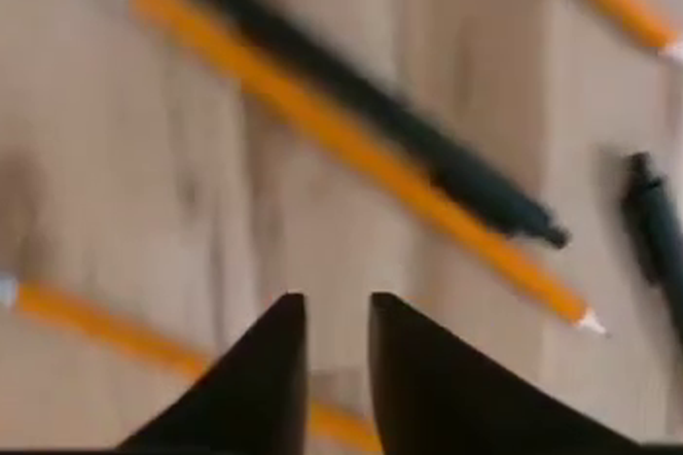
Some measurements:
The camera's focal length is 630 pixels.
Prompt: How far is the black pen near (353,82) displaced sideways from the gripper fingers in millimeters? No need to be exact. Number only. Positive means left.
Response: -8

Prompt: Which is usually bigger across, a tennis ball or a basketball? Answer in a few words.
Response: A basketball

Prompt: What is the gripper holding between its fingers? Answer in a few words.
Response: Nothing, it's empty

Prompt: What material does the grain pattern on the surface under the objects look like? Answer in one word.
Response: wood

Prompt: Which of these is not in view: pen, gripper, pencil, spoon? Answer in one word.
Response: spoon

